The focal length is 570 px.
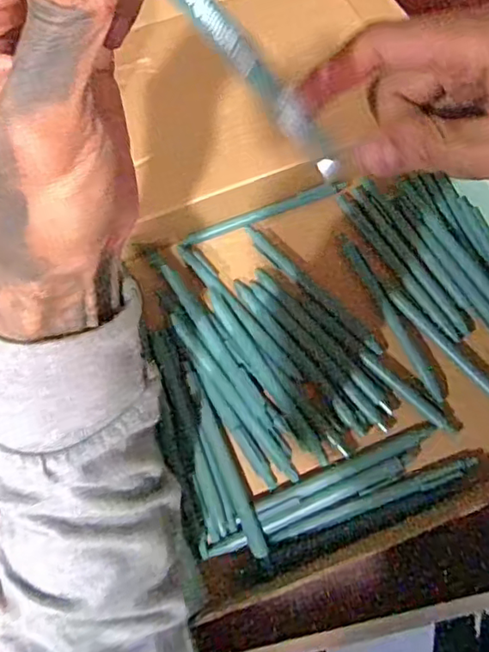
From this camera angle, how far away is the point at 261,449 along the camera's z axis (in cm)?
42.1

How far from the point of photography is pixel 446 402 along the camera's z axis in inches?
16.37

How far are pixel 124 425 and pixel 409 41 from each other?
19.0 centimetres

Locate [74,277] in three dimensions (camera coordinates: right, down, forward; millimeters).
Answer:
(-55, -18, 189)

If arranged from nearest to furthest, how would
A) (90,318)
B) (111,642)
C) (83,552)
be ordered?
(90,318), (83,552), (111,642)

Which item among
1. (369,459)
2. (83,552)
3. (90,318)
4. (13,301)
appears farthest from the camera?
(369,459)

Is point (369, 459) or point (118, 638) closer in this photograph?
point (118, 638)

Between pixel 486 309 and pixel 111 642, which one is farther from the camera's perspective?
pixel 486 309

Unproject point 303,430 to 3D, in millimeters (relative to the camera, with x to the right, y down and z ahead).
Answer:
(43, 68, 421)

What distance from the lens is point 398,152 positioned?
0.703ft

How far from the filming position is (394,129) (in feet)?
0.700

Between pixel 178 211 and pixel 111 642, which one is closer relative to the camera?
pixel 111 642

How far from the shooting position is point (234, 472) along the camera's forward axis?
412 millimetres

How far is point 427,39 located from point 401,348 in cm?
27.3

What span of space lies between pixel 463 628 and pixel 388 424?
321 millimetres

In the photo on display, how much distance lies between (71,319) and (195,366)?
0.226 metres

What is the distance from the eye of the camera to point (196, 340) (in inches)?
17.16

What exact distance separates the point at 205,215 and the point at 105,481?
0.250 m

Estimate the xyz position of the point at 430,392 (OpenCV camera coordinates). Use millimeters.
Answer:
(135, 43, 419)

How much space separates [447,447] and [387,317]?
9.8 centimetres

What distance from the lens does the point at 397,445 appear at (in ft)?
1.360

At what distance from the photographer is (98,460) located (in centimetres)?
24.2

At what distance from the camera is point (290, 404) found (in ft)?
1.393
